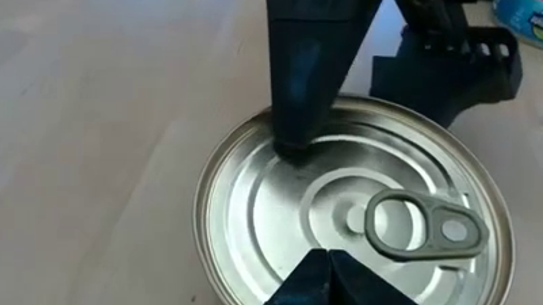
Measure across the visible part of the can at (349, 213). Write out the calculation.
True size ≈ 8.5 cm
Endpoints: (195, 205), (509, 223)
Size in the image = √((509 - 195)² + (223 - 205)²) = 315 px
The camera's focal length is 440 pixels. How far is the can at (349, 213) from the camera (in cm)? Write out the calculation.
Depth = focal length × true size / size in the image = 440 × 8.5 / 315 = 11.9 cm
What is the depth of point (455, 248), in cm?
11.1
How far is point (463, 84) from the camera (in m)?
0.178
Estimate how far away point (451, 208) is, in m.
0.117
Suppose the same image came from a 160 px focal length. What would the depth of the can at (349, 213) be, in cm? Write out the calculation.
Depth = focal length × true size / size in the image = 160 × 8.5 / 315 = 4.3 cm
